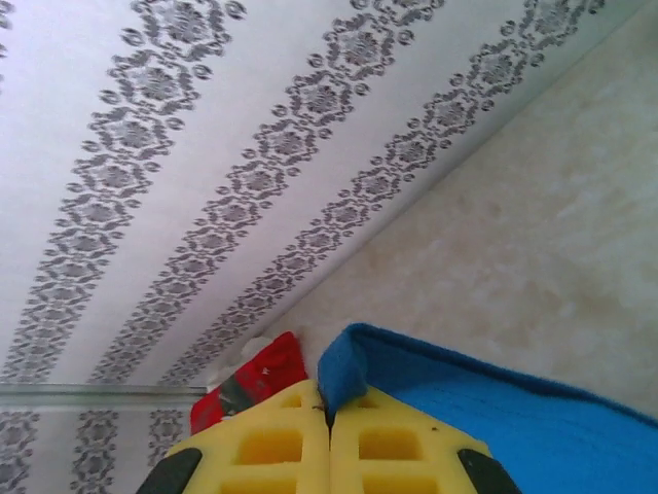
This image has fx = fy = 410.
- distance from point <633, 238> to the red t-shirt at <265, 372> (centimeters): 50.1
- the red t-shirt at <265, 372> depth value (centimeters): 62.9
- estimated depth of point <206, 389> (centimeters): 92.9
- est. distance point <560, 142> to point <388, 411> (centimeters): 41.9
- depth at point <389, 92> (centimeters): 39.5
